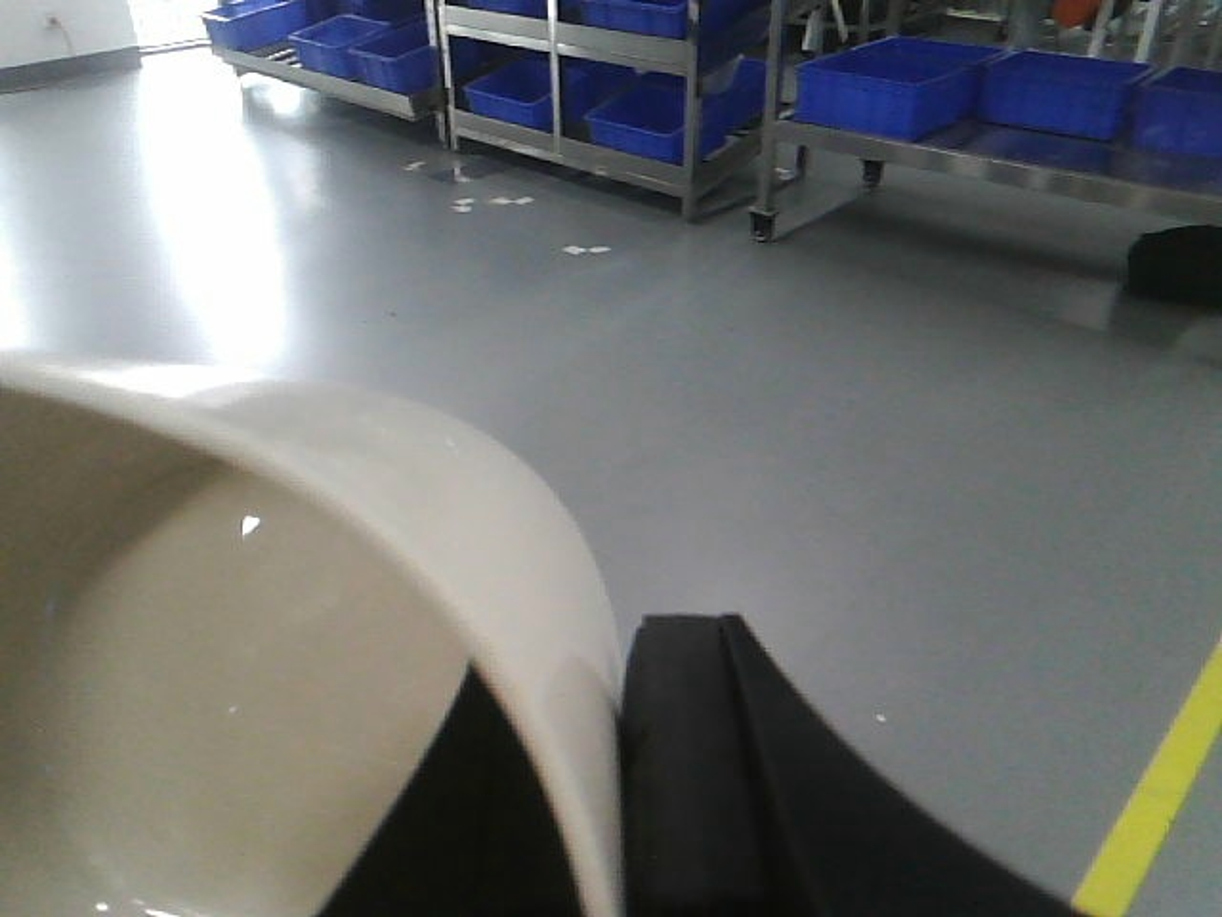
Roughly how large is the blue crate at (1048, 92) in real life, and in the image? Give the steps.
True size ≈ 38.3 cm
Edges: (983, 84), (1129, 103)
Size in pixels = √((1129 − 983)² + (103 − 84)²) = 147 px
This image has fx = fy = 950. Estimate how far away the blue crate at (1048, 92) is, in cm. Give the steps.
Distance from the camera = focal length × true size / size in pixels = 950 × 38.3 / 147 = 247.5 cm
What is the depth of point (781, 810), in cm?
7.5
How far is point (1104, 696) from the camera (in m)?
1.387
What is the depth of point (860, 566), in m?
1.640
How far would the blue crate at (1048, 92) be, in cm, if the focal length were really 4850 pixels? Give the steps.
Distance from the camera = focal length × true size / size in pixels = 4850 × 38.3 / 147 = 1263.6 cm
